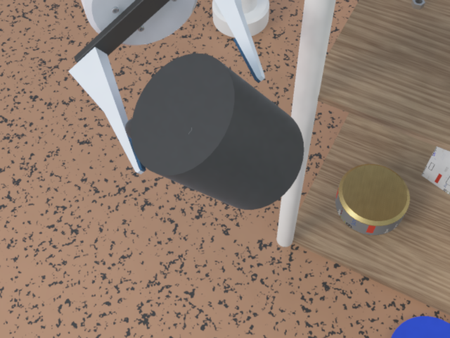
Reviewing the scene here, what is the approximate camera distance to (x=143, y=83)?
82.8 cm

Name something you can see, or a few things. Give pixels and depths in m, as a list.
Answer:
- can (372, 199): 0.670 m

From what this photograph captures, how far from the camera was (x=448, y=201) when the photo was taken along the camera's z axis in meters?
0.705

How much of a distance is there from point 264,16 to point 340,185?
0.310m

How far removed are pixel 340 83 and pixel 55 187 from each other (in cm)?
43.8

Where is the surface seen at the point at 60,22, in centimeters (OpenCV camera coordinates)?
(-26.2, -23.4, 89.8)

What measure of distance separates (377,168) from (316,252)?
0.128 m

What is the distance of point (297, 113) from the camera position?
1.507 ft

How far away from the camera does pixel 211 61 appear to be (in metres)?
0.294

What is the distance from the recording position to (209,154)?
0.907ft

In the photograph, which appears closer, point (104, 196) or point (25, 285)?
point (25, 285)

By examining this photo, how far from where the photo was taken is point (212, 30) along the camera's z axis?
34.59 inches

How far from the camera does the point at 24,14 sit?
91.0 cm

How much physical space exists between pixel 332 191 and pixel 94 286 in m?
0.316

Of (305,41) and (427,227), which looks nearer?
(305,41)

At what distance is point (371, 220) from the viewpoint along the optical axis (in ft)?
2.153

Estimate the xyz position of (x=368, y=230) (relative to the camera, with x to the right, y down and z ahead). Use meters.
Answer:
(0.170, 0.073, 0.671)

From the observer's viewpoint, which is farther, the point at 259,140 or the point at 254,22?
the point at 254,22
